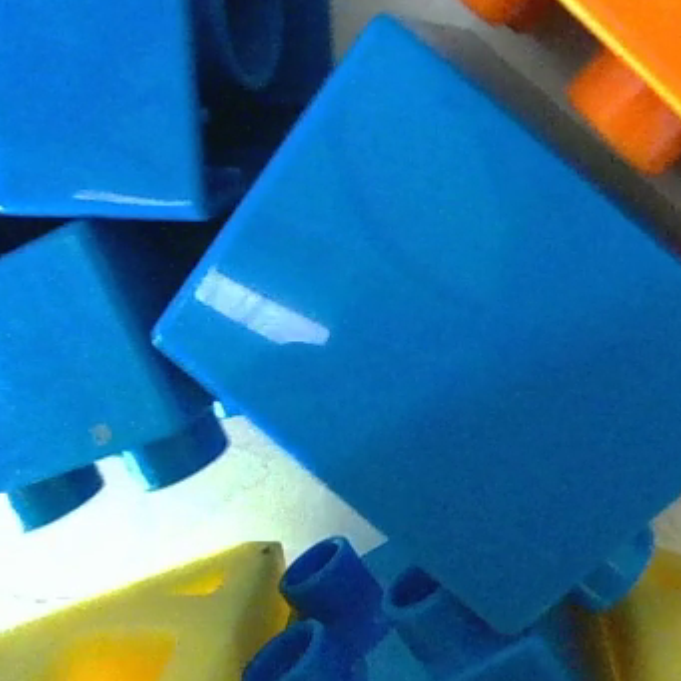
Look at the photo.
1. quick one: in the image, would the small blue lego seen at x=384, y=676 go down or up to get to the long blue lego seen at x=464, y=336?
Up.
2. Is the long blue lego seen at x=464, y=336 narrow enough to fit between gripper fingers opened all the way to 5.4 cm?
Yes.
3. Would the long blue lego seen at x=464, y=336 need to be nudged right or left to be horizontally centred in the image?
Left.
